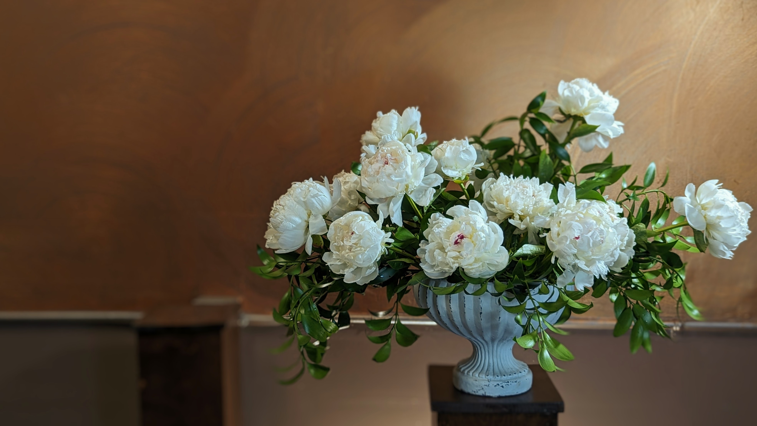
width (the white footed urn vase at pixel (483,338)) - 23 cm
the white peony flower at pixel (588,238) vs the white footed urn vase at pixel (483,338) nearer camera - the white peony flower
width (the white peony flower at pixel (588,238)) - 14 cm
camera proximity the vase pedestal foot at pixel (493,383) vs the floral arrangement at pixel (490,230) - the floral arrangement
